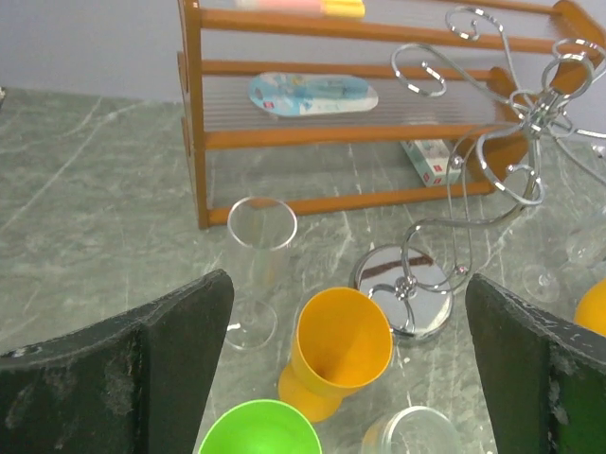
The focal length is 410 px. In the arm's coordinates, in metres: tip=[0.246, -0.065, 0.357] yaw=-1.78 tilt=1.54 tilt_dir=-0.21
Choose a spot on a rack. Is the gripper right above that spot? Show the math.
Rack: pixel (224, 125)
Where the gripper would land: (281, 404)
Error right in the image ≈ -0.100 m
Error up in the image ≈ 0.284 m
Image right, in the arm's axes = (cos(yaw), sin(yaw)) = (cos(-1.78), sin(-1.78)) = (-0.208, -0.978)
Image up, in the arm's axes = (-sin(yaw), cos(yaw)) = (0.978, -0.208)
Move = error right · image right + error up · image up = -0.100 · (-0.208, -0.978) + 0.284 · (0.978, -0.208) = (0.299, 0.039) m
Target = tip + move = (0.246, -0.065) + (0.299, 0.039) = (0.545, -0.026) m
Distance to move = √(0.299² + 0.039²) = 0.302 m
Lined up (within 0.02 m)? 0.302 ≥ 0.02, so no
